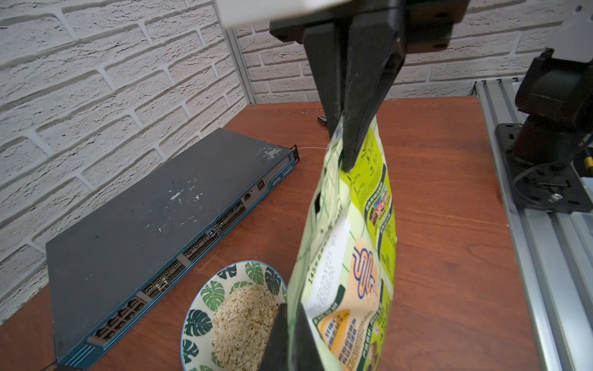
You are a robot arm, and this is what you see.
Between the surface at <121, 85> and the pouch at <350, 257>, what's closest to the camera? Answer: The pouch at <350, 257>
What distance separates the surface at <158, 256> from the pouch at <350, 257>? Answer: ~32.7 centimetres
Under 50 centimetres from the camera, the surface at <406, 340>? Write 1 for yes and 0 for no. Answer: 1
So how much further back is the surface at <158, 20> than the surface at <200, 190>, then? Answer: ~10.3 centimetres
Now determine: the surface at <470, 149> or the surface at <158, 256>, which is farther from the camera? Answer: The surface at <470, 149>
